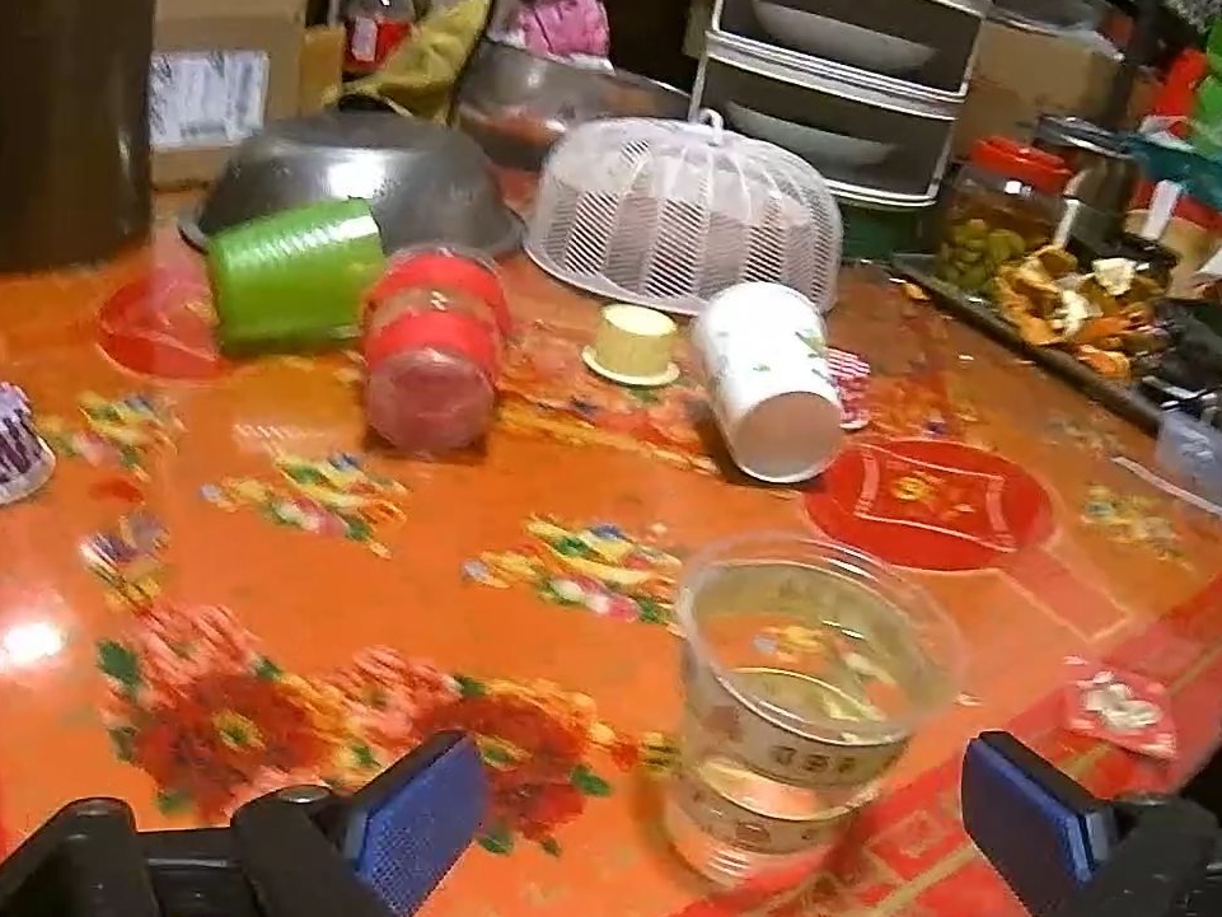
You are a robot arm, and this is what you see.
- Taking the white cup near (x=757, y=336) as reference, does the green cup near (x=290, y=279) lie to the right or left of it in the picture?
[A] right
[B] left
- [B]
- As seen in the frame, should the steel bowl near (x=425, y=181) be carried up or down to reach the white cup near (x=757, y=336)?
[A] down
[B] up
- [A]
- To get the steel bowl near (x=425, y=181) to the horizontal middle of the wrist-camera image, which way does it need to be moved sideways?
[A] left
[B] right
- [B]
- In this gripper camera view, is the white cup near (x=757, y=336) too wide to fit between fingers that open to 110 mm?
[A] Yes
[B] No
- [B]
